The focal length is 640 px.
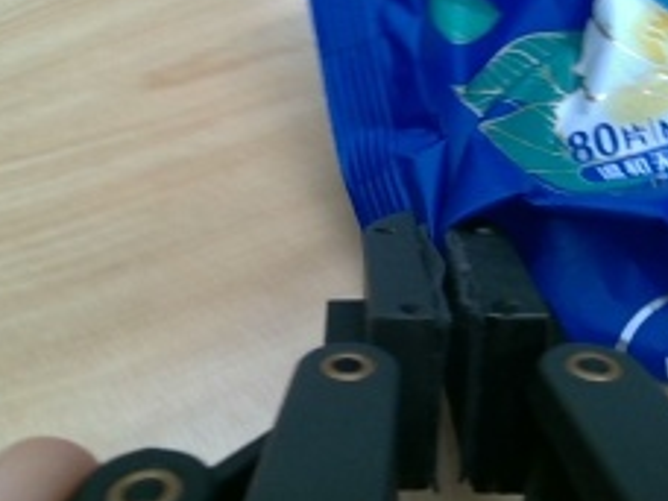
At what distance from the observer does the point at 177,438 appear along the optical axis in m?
0.11

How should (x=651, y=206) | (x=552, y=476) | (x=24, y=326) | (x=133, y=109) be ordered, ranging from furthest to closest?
(x=133, y=109) > (x=24, y=326) > (x=651, y=206) > (x=552, y=476)

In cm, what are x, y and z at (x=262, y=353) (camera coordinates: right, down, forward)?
(-1.3, 1.9, 11.6)

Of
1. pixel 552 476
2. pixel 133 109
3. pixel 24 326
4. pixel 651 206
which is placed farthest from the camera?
pixel 133 109

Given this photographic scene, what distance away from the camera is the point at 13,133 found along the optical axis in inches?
6.00

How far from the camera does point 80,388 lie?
11.8 cm

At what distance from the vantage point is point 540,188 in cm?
9.6

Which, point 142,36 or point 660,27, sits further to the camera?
point 142,36

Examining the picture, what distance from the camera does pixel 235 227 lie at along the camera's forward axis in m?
0.13

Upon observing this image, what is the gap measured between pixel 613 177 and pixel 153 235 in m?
0.09

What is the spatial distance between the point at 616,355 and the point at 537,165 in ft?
0.12

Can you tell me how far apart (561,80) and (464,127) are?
17 mm

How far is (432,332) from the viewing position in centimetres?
7.7

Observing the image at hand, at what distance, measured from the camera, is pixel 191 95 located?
150 millimetres

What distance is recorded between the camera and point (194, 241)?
130 mm

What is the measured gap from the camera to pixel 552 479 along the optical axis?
2.81 inches

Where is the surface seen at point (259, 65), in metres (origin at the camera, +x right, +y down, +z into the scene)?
(-0.017, -0.043, 0.151)

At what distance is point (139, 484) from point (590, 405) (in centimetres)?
4.5

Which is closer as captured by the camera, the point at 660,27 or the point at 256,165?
the point at 660,27

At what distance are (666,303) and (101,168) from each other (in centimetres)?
11.6

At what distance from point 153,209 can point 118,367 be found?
0.03m

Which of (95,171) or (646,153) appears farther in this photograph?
(95,171)

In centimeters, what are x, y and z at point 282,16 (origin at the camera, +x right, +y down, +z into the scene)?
(-1.2, -5.8, 15.8)
